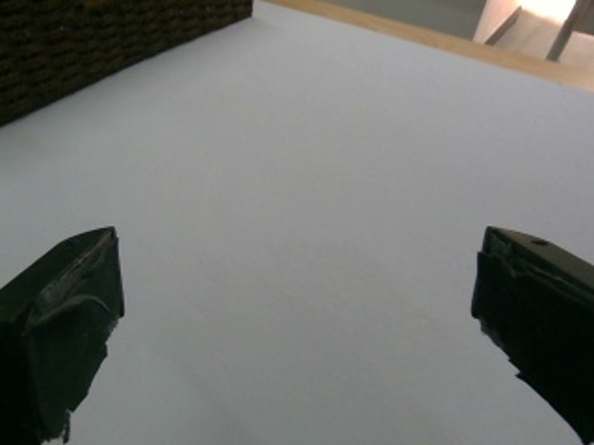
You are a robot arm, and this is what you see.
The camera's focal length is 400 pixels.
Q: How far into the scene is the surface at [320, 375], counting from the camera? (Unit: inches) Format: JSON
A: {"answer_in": 8.0}
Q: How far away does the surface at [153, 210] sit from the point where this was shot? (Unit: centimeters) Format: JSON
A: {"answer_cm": 27.3}
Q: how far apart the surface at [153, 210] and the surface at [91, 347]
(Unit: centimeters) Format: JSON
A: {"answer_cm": 20.9}
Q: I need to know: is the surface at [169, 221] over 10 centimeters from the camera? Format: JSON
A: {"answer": true}
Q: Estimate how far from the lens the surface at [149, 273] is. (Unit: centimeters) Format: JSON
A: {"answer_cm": 23.8}
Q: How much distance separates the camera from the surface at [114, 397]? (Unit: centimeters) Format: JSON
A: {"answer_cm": 18.7}
